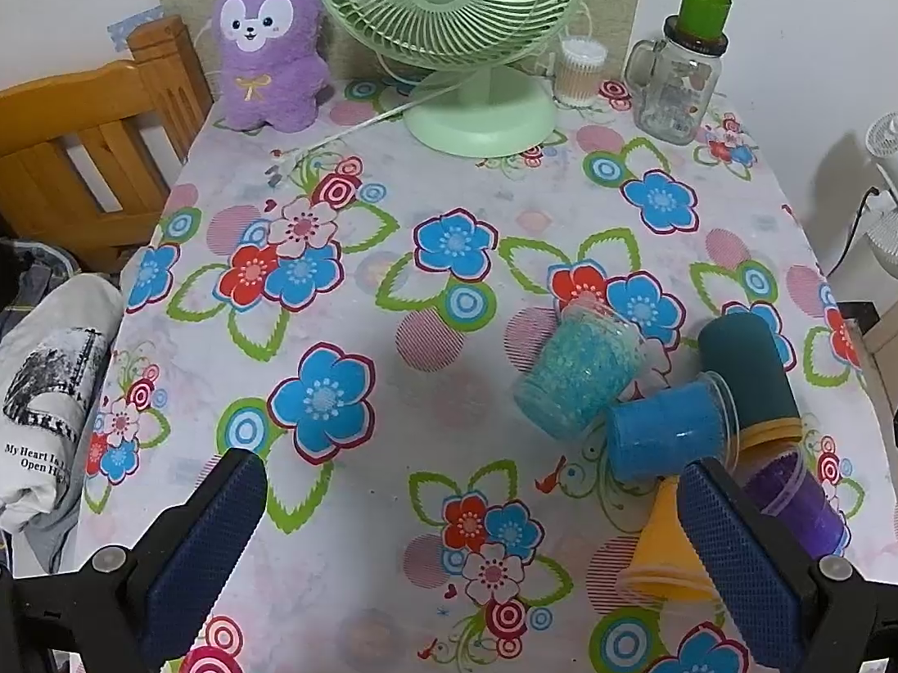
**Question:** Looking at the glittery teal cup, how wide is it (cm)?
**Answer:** 6.1 cm.

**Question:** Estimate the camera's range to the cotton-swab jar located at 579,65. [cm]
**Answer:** 52.4 cm.

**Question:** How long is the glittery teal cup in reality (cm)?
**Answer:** 9.3 cm.

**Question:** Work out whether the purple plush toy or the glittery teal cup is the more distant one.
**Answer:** The purple plush toy.

